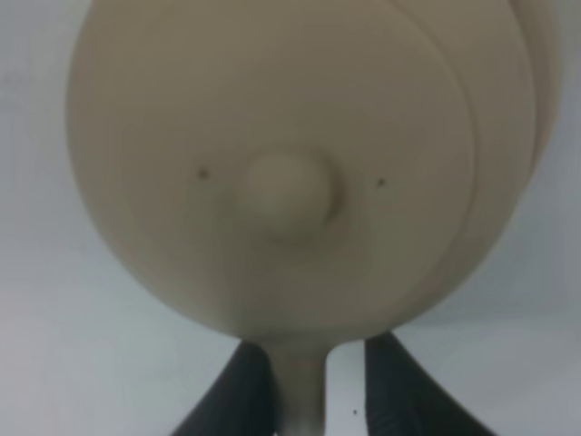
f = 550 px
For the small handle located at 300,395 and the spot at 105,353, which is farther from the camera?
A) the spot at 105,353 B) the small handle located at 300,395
A)
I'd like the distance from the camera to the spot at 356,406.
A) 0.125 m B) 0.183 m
B)
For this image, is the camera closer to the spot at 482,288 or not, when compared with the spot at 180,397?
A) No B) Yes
B)
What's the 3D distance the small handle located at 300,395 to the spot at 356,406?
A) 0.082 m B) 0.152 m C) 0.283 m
A)
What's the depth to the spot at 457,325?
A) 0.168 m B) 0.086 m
A)
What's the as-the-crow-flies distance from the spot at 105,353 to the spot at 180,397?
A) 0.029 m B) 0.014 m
A)
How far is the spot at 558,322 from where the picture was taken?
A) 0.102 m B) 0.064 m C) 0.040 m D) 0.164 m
D)
